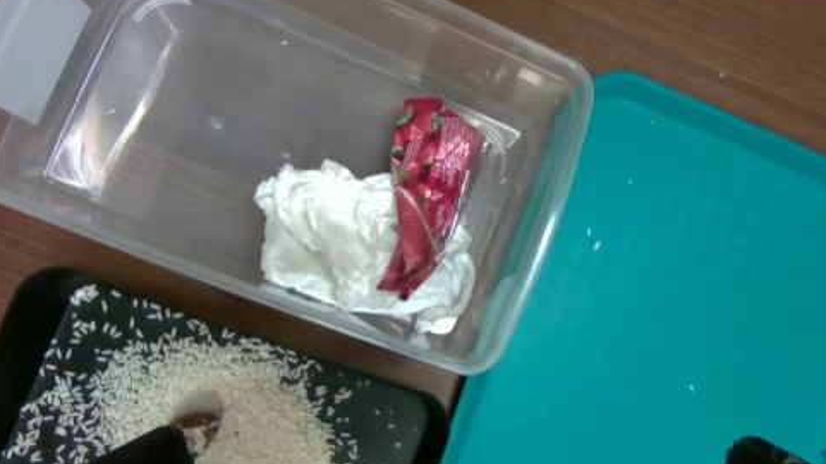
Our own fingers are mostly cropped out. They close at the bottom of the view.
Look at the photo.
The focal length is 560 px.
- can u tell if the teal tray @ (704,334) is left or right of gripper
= right
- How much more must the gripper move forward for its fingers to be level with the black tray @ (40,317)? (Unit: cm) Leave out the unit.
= 22.9
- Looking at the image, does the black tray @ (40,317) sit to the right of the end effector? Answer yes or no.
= No
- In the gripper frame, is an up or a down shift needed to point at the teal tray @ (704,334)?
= down
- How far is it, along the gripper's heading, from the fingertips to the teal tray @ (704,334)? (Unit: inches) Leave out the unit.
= 11.1
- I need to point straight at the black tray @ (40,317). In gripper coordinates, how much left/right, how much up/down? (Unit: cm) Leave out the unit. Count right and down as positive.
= -26.7, 11.5
